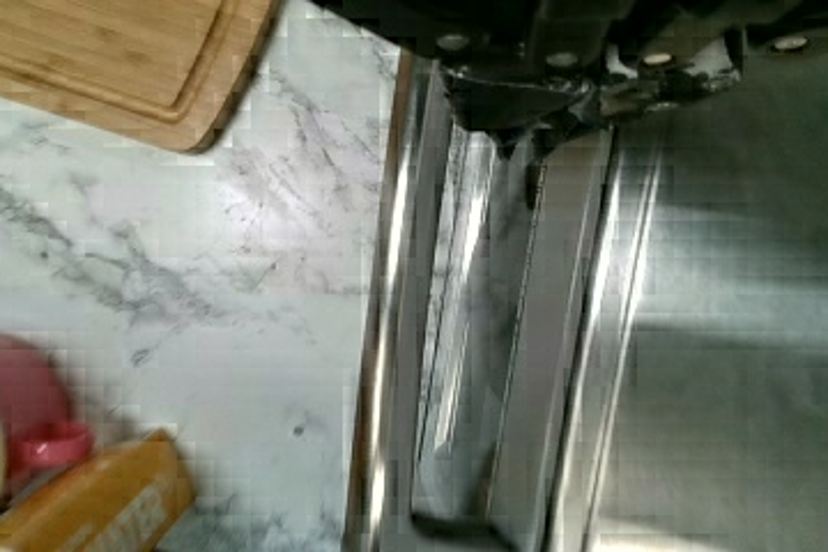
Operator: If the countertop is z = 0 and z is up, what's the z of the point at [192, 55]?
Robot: 19 millimeters
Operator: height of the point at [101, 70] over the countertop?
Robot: 18 millimeters
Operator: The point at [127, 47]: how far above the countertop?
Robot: 18 millimeters
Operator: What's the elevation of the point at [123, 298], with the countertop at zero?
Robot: 0 millimeters
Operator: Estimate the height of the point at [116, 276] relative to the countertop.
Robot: 0 millimeters
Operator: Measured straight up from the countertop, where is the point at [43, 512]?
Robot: 113 millimeters
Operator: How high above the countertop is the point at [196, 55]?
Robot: 19 millimeters
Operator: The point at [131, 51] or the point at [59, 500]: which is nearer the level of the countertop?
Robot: the point at [131, 51]
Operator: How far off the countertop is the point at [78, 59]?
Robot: 18 millimeters
